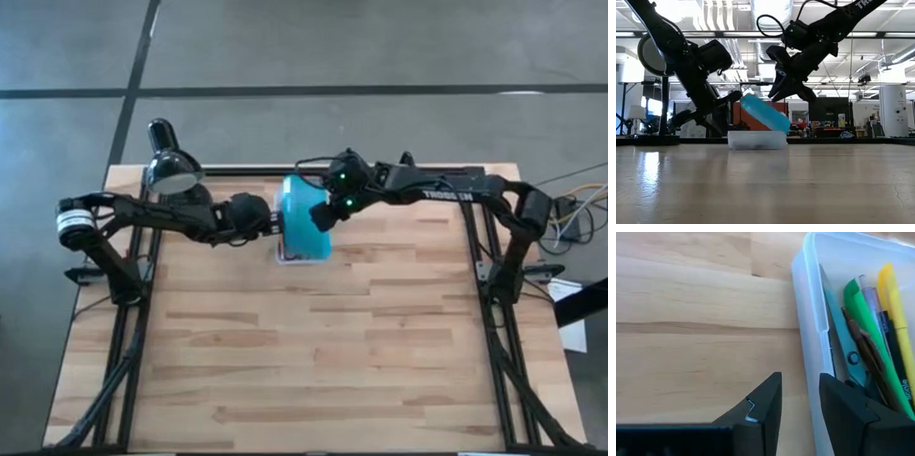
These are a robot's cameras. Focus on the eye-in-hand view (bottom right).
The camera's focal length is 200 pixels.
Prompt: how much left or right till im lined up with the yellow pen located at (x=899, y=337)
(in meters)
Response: 0.082 meters to the right.

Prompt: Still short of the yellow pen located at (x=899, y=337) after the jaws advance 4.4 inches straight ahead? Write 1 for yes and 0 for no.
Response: 0

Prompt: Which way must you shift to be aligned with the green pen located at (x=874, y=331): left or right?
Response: Right.

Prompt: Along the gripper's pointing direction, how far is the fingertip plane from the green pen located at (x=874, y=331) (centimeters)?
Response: 4.7 centimeters.

